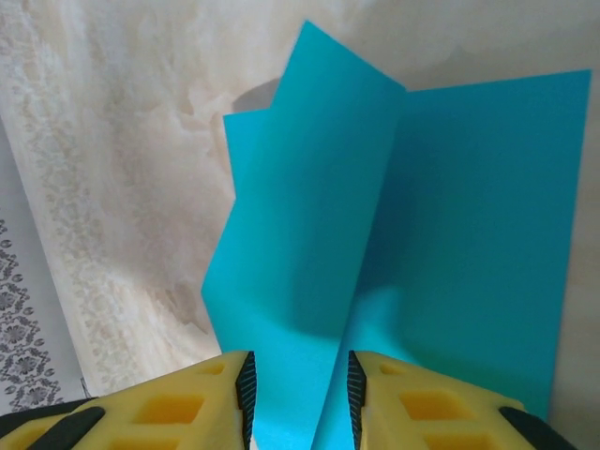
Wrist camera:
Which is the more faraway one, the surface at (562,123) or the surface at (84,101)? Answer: The surface at (84,101)
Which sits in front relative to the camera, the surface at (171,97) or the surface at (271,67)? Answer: The surface at (271,67)
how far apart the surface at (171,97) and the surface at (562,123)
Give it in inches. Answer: 5.5 inches
